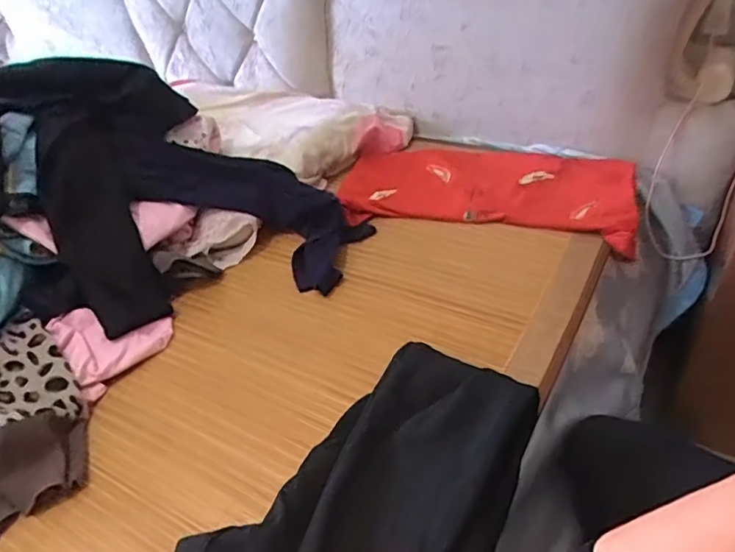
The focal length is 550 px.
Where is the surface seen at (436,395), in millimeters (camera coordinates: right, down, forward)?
(69, 120, 557)

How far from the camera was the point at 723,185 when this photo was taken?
940 millimetres

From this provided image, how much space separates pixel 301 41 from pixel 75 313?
0.670 metres

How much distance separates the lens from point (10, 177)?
2.465 ft

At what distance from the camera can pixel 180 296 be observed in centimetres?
78.3

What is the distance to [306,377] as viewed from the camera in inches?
25.93

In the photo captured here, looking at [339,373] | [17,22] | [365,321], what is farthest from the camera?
[17,22]

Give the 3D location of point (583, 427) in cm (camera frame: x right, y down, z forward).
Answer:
(23.7, 16.6, 60.6)

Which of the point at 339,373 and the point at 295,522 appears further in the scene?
the point at 339,373

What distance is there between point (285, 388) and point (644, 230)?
0.642m

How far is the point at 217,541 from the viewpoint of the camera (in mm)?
479

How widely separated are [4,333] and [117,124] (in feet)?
1.150

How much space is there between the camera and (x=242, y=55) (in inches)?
45.93

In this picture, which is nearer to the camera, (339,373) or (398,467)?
(398,467)

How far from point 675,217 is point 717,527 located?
754 millimetres

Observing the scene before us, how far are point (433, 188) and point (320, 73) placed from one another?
0.381 meters

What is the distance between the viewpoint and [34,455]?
0.577 m

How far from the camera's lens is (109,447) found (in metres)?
0.611

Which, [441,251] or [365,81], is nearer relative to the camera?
[441,251]

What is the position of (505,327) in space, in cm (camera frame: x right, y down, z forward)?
(17.4, 6.4, 69.7)

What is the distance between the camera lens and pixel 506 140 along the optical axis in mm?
1031

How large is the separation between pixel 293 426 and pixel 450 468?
0.182 metres

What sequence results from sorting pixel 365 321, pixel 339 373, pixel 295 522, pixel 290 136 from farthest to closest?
1. pixel 290 136
2. pixel 365 321
3. pixel 339 373
4. pixel 295 522
